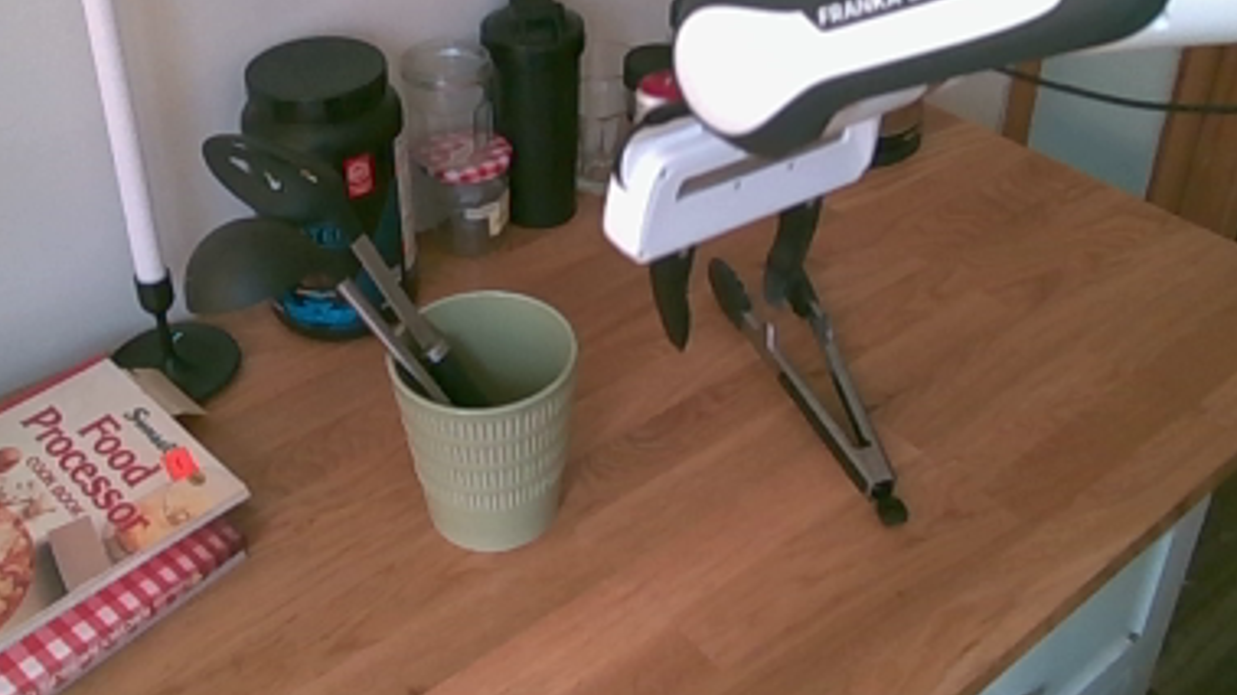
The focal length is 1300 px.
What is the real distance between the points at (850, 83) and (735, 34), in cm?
6.3
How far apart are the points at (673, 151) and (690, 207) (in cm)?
4.5
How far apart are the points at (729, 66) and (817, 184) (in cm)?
25.6
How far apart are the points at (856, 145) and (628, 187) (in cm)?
17.5
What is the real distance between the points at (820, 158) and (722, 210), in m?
0.080
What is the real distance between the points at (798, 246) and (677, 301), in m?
0.101
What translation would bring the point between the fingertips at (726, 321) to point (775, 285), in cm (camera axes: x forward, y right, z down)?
0.9, 3.5, -2.4
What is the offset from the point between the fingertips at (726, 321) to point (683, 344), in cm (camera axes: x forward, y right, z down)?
-3.2, -3.3, 1.1
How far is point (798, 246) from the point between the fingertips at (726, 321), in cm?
7.2
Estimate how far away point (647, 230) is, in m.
0.775
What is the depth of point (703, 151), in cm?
76.8
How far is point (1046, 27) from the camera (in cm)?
50.1
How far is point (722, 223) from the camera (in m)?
0.810
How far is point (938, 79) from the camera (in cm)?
54.5
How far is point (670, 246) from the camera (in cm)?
79.4
